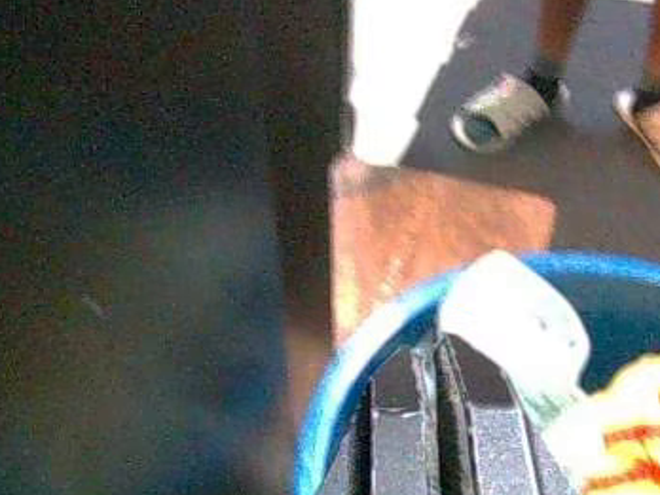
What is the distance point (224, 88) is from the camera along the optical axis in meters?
0.254

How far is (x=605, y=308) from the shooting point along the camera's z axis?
474mm

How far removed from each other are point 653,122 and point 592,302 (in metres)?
1.047

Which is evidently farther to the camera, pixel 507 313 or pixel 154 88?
pixel 507 313

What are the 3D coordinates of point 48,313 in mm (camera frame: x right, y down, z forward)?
(-64, 15, 175)

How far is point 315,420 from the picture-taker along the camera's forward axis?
15.26 inches

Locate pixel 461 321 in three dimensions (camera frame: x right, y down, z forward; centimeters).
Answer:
(6.8, 3.9, 40.2)

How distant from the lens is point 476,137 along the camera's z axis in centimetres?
143.0

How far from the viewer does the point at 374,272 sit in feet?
3.948

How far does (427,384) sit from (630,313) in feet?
1.342

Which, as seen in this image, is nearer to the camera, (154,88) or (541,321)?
(154,88)

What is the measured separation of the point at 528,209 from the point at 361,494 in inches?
50.21

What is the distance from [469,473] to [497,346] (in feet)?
1.041

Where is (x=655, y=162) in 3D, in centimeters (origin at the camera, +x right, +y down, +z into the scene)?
(58.6, -15.3, 140.5)

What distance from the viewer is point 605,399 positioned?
46.6 cm

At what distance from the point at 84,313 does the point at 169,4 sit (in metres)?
0.083

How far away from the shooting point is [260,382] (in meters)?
0.371

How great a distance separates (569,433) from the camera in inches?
15.40

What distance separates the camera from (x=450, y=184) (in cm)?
135.9

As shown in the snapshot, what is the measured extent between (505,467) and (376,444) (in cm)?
1.4
